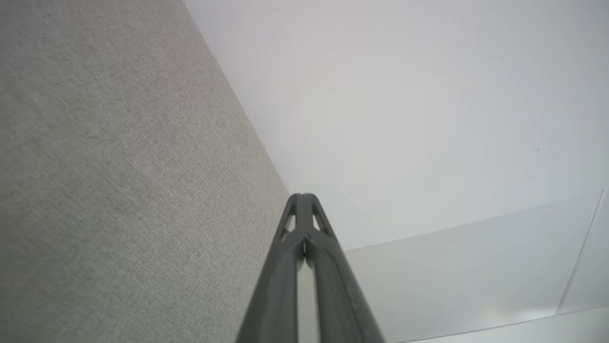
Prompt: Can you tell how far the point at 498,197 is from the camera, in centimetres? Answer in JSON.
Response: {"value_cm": 60.1}

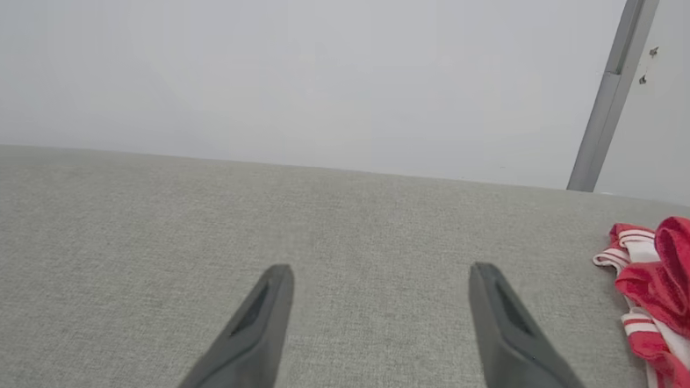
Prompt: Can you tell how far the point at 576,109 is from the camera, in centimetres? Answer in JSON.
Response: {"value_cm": 58.6}

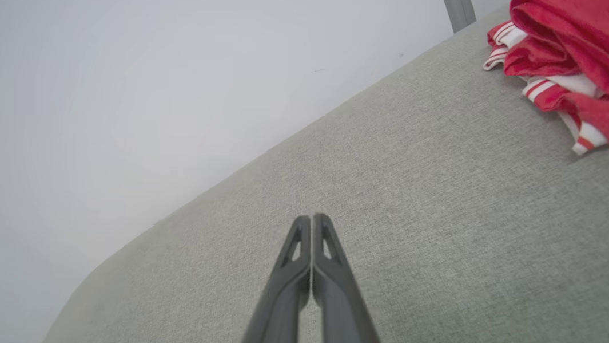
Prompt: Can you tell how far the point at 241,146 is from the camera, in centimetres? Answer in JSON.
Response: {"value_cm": 61.7}

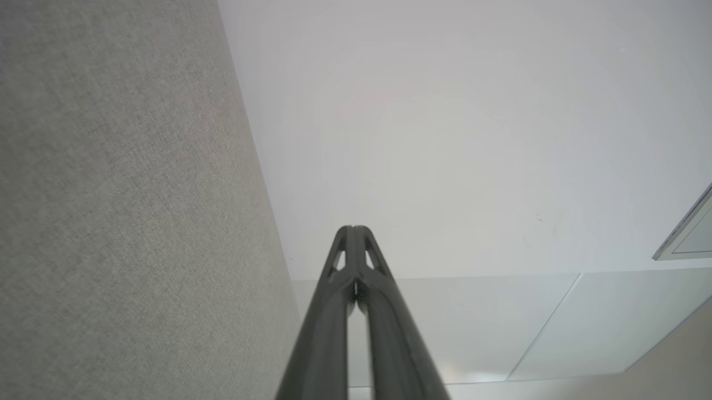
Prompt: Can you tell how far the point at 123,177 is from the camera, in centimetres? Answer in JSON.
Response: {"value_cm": 15.2}

